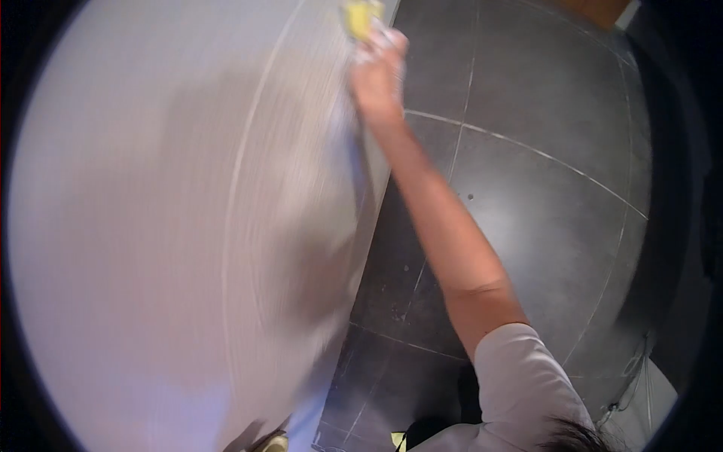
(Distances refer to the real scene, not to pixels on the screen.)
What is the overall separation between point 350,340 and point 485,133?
698 millimetres

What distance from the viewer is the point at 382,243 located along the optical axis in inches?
23.46

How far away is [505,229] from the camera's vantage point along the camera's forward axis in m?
0.499

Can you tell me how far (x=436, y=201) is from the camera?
23.0 centimetres

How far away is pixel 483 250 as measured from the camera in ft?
0.762

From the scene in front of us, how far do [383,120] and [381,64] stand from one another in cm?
6.1

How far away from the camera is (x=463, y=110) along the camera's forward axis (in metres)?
0.492

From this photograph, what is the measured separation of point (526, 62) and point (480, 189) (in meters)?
0.427

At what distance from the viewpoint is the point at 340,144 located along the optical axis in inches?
10.78

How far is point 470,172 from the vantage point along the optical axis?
50.9 cm

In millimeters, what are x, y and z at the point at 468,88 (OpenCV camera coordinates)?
(269, -361, 479)

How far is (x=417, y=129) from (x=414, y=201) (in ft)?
1.224

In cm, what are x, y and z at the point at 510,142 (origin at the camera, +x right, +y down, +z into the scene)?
(36.1, -21.1, 46.6)

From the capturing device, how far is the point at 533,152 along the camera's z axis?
44.7 centimetres

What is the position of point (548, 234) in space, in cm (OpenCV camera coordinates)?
(47.3, 1.6, 46.2)

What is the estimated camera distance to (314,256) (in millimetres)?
301

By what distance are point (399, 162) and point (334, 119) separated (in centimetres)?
9.1

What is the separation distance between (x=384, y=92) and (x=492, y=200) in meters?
0.423
